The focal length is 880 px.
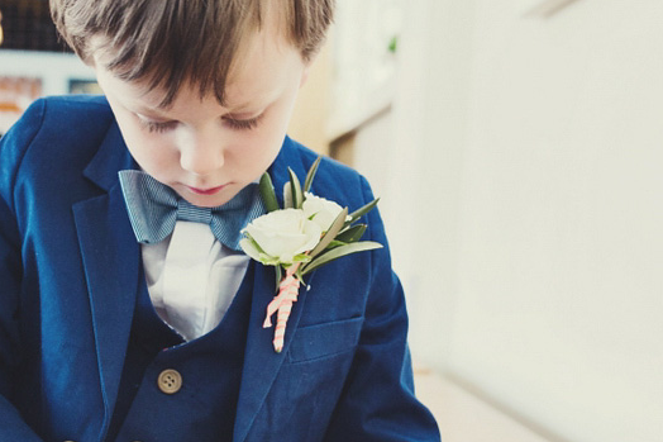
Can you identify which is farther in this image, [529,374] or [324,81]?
[324,81]

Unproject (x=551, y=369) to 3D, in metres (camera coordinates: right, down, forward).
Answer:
(0.43, 0.29, 1.71)

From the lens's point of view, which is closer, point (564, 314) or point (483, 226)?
point (564, 314)

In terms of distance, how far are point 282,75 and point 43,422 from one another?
36cm

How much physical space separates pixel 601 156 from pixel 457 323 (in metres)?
0.93

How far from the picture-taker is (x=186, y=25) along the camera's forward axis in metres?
0.63

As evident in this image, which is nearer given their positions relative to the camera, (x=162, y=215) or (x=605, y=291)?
(x=162, y=215)

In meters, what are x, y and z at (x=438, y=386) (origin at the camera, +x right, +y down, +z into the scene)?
(0.26, 0.40, 2.10)

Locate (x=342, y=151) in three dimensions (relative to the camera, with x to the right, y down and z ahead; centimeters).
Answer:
(5, -35, 455)

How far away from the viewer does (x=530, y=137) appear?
1.90 meters

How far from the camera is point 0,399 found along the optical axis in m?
0.71

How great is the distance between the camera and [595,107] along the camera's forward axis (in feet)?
5.19

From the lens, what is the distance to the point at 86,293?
735mm

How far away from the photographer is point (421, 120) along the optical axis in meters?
2.40

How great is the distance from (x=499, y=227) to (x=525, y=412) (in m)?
0.46

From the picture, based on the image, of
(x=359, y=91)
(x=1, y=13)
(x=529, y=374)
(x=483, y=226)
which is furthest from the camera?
(x=1, y=13)

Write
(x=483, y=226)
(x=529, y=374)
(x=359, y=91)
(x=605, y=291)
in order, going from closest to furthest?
(x=605, y=291) < (x=529, y=374) < (x=483, y=226) < (x=359, y=91)

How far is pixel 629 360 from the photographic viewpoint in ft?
4.58

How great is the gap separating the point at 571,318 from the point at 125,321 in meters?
1.10

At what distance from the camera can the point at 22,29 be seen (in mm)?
5600

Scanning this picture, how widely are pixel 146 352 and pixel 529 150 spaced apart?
4.29 ft

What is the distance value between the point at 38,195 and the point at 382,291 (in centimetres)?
33

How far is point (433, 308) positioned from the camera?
2412 mm
